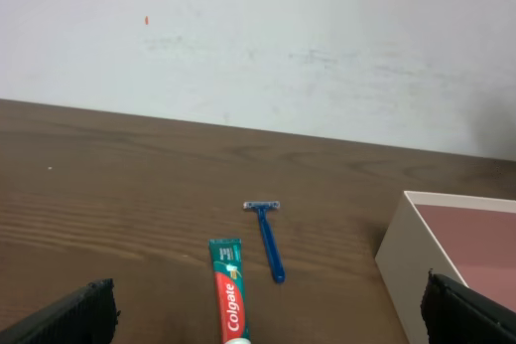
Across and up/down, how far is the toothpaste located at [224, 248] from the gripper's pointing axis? To center the toothpaste located at [224, 248] on the tool axis, the gripper moves 3.9 cm left and 13.3 cm down.
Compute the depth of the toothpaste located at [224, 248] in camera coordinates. From the lens, the toothpaste located at [224, 248] is about 32.5 cm away.
